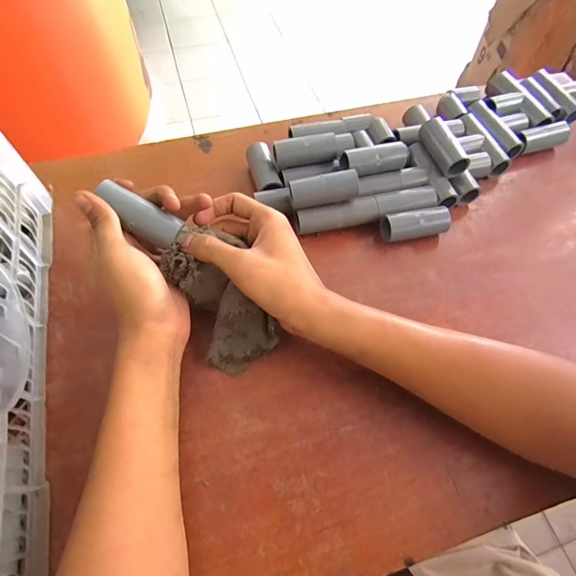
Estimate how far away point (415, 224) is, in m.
0.373
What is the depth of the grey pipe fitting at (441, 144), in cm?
41.2
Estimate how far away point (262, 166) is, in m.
0.408
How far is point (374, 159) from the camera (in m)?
0.382
